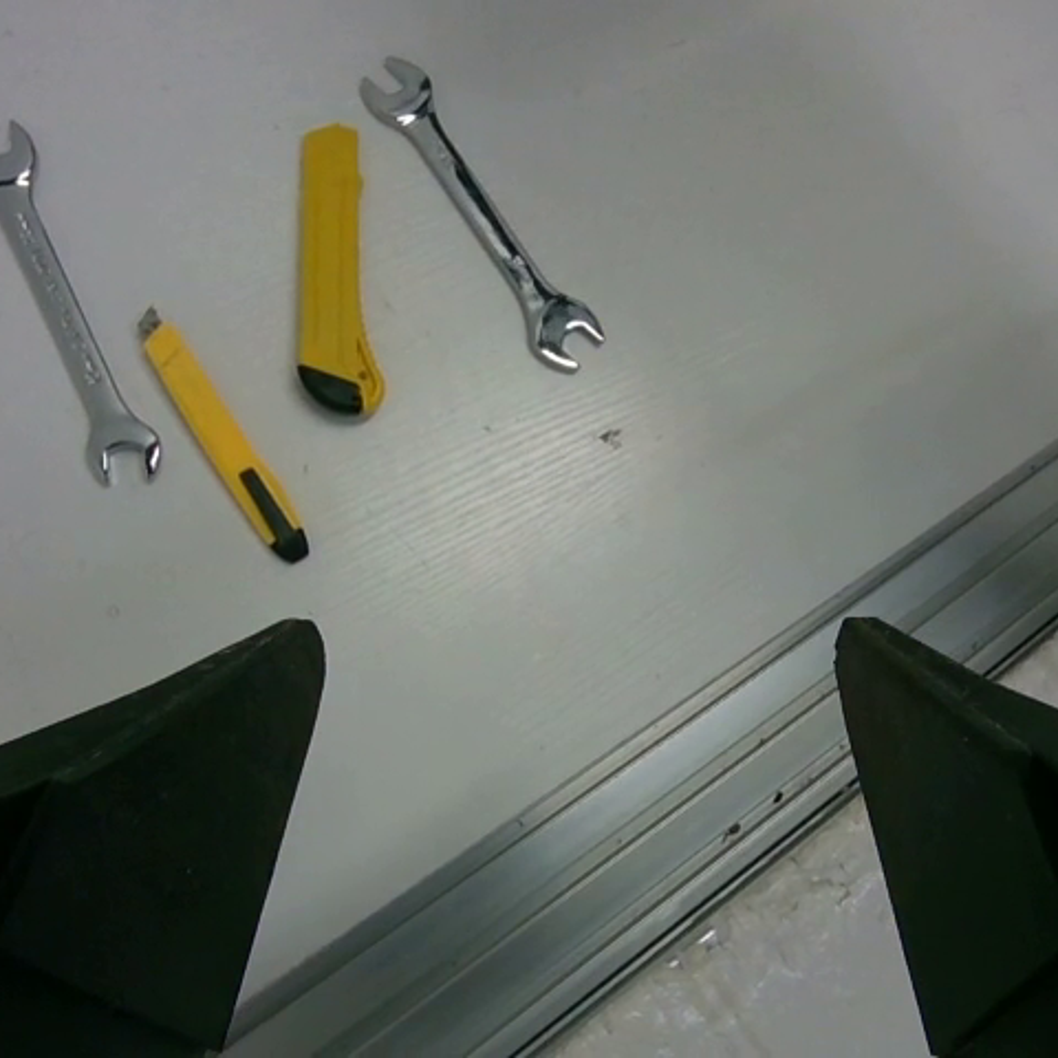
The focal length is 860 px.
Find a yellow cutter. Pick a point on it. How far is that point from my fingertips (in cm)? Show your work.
Where the fingertips would meet: at (575, 635), depth ~ 14.9 cm
Yellow cutter: at (247, 479), depth ~ 32.1 cm
Ahead = object depth - fingertip depth = 32.1 - 14.9 = 17.2 cm
Right of the fingertips ~ -13.0 cm
Down from the fingertips ~ -3.9 cm
Straight-line distance = sqrt(ahead**2 + right**2 + down**2) = sqrt(17.2**2 + (-13.0)**2 + (-3.9)**2) = 21.9 cm
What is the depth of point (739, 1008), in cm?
35.4
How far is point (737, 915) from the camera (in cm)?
36.2
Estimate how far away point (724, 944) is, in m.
0.357
